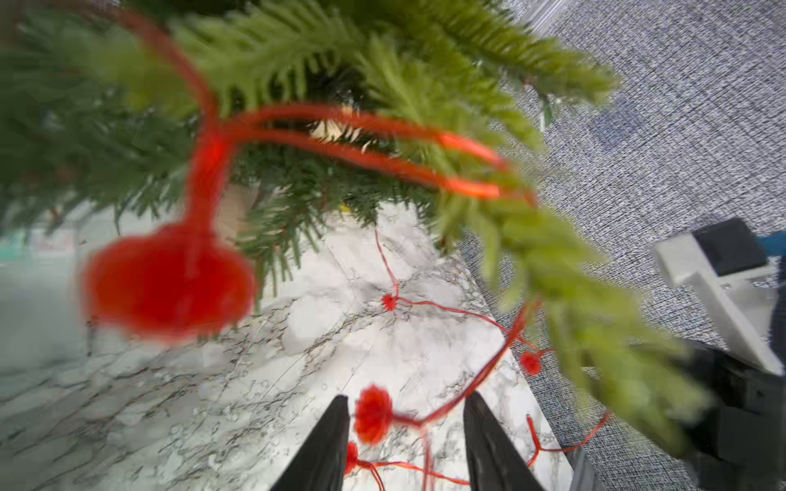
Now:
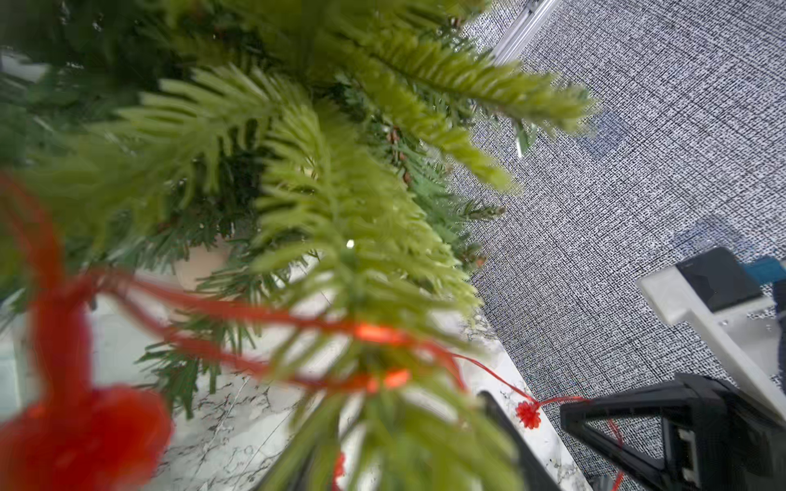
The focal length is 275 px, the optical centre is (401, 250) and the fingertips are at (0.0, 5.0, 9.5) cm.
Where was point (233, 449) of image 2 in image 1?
[251, 381]
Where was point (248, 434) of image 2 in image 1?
[265, 370]
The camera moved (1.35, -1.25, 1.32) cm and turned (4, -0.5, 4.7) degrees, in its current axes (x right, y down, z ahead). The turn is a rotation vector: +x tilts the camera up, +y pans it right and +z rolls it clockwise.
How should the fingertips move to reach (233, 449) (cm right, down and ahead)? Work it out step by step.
Same point in image 1: (251, 381)
Lens distortion: small, but non-square pixels can throw off triangulation
Estimated depth ≈ 19.6 cm
Right of the camera ≈ -12.1 cm
Down from the camera ≈ 13.3 cm
Offset = (right, down, depth) - fingertips = (-12.1, 13.3, 19.6) - (0.0, 5.0, 9.5) = (-12.1, 8.3, 10.1) cm
Between the fingers? no
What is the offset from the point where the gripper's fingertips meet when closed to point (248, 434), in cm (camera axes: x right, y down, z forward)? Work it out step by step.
Same point in image 1: (265, 370)
Lens distortion: small, but non-square pixels can throw off triangulation
Estimated depth ≈ 20.6 cm
Right of the camera ≈ -11.5 cm
Down from the camera ≈ 13.0 cm
Offset = (right, down, depth) - fingertips = (-11.5, 13.0, 20.6) - (0.0, 5.0, 9.5) = (-11.5, 8.0, 11.1) cm
Between the fingers? no
